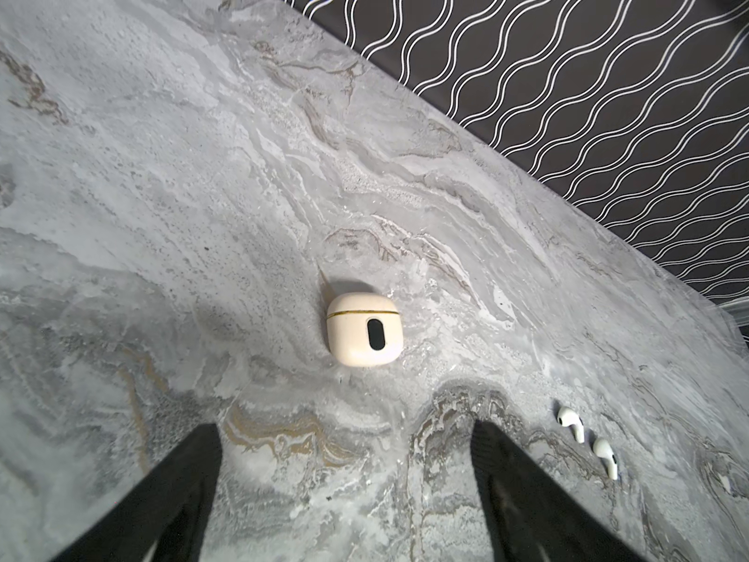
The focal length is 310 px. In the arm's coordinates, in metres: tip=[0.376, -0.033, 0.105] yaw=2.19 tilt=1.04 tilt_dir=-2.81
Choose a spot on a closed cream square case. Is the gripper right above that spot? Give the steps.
Closed cream square case: at (363, 335)
Spot straight below the gripper: (266, 448)
Error right in the image ≈ 0.048 m
Error up in the image ≈ 0.059 m
Image right, in the arm's axes = (cos(yaw), sin(yaw)) = (cos(2.19), sin(2.19)) = (-0.580, 0.814)
Image up, in the arm's axes = (-sin(yaw), cos(yaw)) = (-0.814, -0.580)
Move = error right · image right + error up · image up = 0.048 · (-0.580, 0.814) + 0.059 · (-0.814, -0.580) = (-0.076, 0.005) m
Target = tip + move = (0.376, -0.033) + (-0.076, 0.005) = (0.300, -0.028) m
Length of the move = √((-0.076)² + 0.005²) = 0.076 m
Lined up (within 0.02 m)? 0.076 ≥ 0.02, so no
